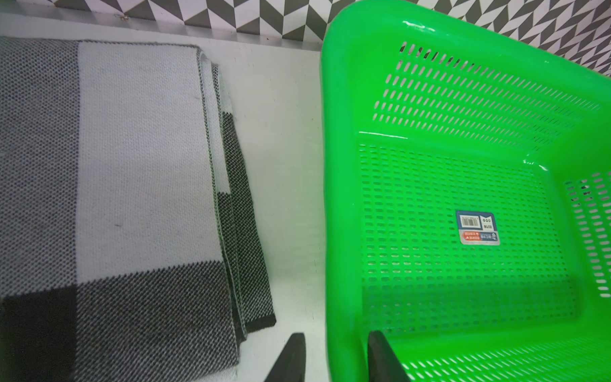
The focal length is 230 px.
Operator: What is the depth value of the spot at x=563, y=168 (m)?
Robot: Approximately 0.282 metres.
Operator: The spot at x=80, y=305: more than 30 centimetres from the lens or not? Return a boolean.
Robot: false
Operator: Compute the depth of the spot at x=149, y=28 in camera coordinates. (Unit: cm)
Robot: 24.0 centimetres, roughly.
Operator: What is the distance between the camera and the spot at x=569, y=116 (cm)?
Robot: Close to 22.9 centimetres.
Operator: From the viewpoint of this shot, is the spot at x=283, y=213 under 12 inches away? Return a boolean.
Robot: true
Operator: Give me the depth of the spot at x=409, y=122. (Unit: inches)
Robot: 9.2 inches from the camera.
